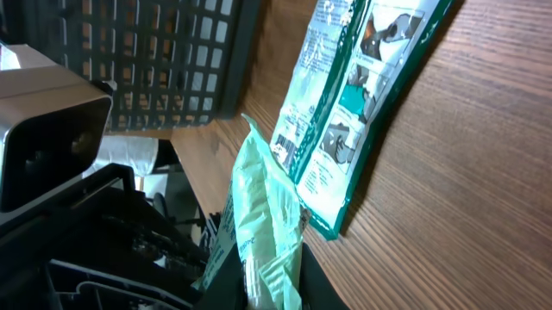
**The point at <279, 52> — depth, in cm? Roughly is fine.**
It's 36 cm away.

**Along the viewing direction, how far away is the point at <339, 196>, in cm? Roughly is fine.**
Somewhere near 25 cm.

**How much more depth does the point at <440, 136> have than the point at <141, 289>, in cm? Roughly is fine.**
Around 7 cm deeper.

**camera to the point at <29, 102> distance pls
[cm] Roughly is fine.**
Roughly 8 cm.

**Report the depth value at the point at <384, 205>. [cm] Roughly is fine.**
Somewhere near 23 cm.

